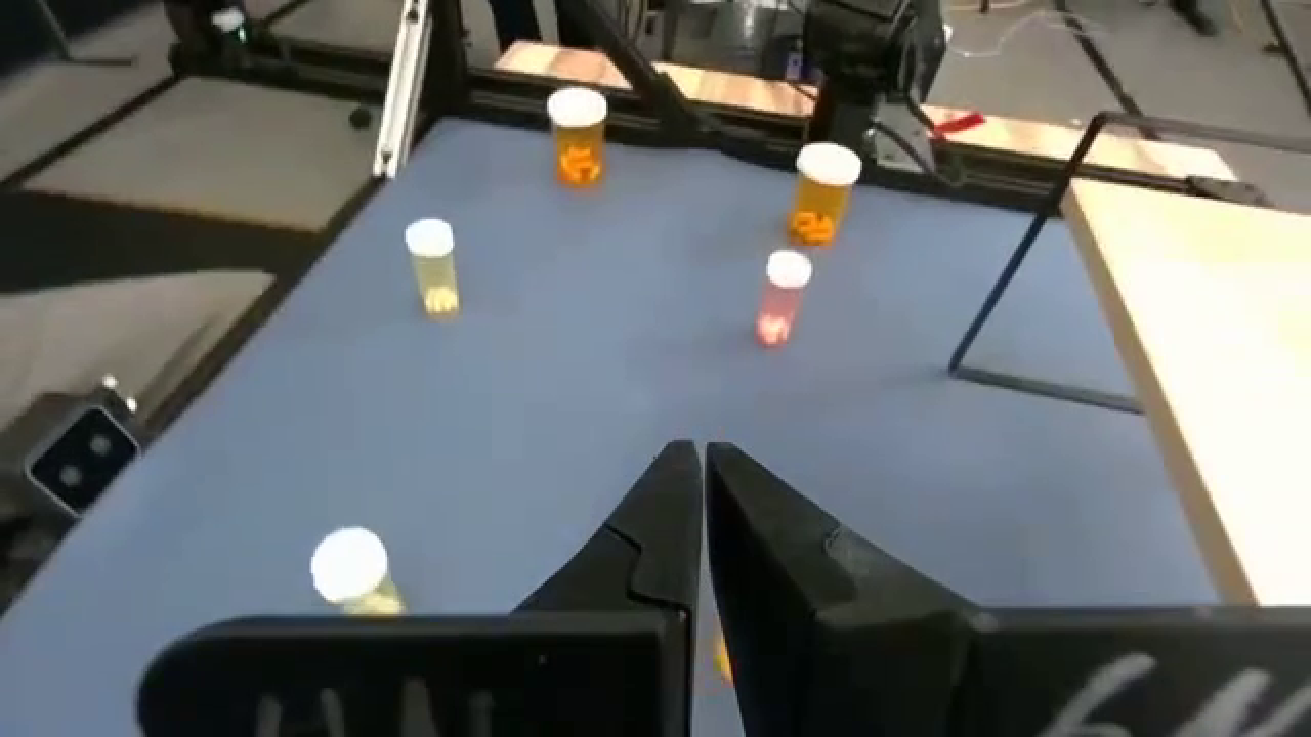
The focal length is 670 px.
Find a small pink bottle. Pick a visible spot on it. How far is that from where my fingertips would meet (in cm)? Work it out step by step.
Where the fingertips would meet: at (716, 481), depth ≈ 10.9 cm
Small pink bottle: at (789, 267), depth ≈ 40.7 cm
Forward = object depth − fingertip depth = 40.7 − 10.9 = 29.8 cm
Right of the fingertips ≈ 7.3 cm
Down from the fingertips ≈ -8.0 cm
Straight-line distance = √(forward² + right² + down²) = √(29.8² + 7.3² + (-8.0)²) = 31.7 cm
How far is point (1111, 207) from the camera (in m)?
0.312
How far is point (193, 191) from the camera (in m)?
1.789
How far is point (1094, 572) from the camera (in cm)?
34.3
